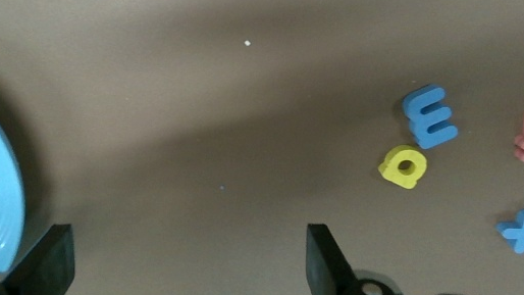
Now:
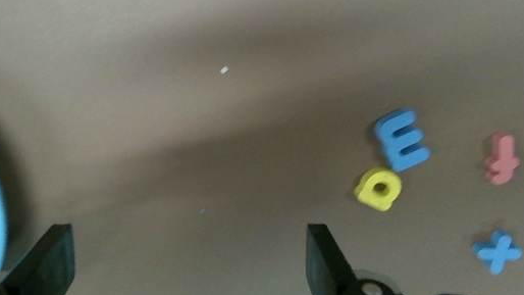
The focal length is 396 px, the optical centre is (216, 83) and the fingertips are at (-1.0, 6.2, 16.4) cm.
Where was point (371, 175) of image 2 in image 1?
[396, 153]
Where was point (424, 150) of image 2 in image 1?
[453, 127]
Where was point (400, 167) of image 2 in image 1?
[427, 145]
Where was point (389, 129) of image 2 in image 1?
[418, 105]
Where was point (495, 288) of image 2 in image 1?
[519, 267]
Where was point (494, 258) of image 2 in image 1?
[519, 238]
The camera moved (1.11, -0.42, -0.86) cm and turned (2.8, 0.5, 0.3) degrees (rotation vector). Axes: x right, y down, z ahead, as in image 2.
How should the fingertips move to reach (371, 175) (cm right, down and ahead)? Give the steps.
Same point in image 1: (396, 153)
Lens distortion: small
With the camera's turn undone = (396, 153) rotated by (-2.8, -0.5, -0.3) degrees = (394, 172)
Shift in x = 394 - 371 = 23 px
Pixels from centre = 394 - 216 = 178 px
Depth = (focal length * move right - pixels from centre * move ahead) / shift = (396 * 1.11 - 178 * (-0.86)) / 23 = (439.56 - (-153.08)) / 23 = 592.64 / 23 = 25.8 cm
Right of the camera = (x - centre x) * depth / focal length = (371 - 216) * 25.8 / 396 = 10.1 cm
Down from the camera = (y - centre y) * depth / focal length = (175 - 83) * 25.8 / 396 = 6.0 cm
Offset = (right, down, depth) - fingertips = (10.1, 6.0, 25.8) - (-1.0, 6.2, 16.4) = (11.1, -0.2, 9.4) cm
Between the fingers? no
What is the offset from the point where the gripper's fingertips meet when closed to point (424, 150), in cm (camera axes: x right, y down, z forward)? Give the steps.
Same point in image 1: (453, 127)
Lens distortion: small
With the camera's turn undone = (453, 127) rotated by (-2.8, -0.5, -0.3) degrees = (450, 145)
Shift in x = 450 - 424 = 26 px
Pixels from centre = 450 - 216 = 234 px
Depth = (focal length * move right - pixels from centre * move ahead) / shift = (396 * 1.11 - 234 * (-0.86)) / 26 = (439.56 - (-201.24)) / 26 = 640.8 / 26 = 24.6 cm
Right of the camera = (x - centre x) * depth / focal length = (424 - 216) * 24.6 / 396 = 12.9 cm
Down from the camera = (y - centre y) * depth / focal length = (150 - 83) * 24.6 / 396 = 4.2 cm
Offset = (right, down, depth) - fingertips = (12.9, 4.2, 24.6) - (-1.0, 6.2, 16.4) = (13.9, -2.0, 8.2) cm
Between the fingers? no
